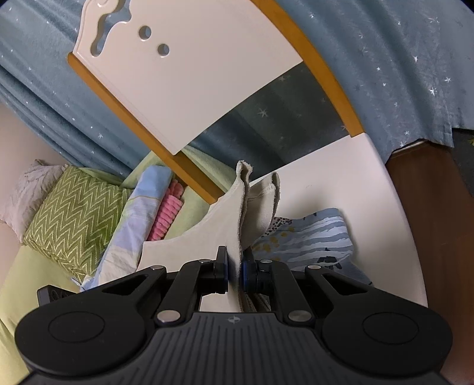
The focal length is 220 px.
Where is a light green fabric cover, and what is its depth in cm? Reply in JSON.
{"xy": [195, 207], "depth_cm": 65.3}
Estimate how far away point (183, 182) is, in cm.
76.7
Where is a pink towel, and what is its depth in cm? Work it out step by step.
Position in the image: (170, 206)
Edge pixels: (158, 208), (175, 216)
Size in pixels = √((175 − 158)² + (216 − 208)²) = 19 px
Real size ≈ 5.8 cm
Distance from the camera = focal length × real size / size in pixels = 220 × 5.8 / 19 = 67.2 cm
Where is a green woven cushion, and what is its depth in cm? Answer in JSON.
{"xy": [73, 226], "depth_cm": 63.4}
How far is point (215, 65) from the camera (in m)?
0.294
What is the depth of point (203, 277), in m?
0.092
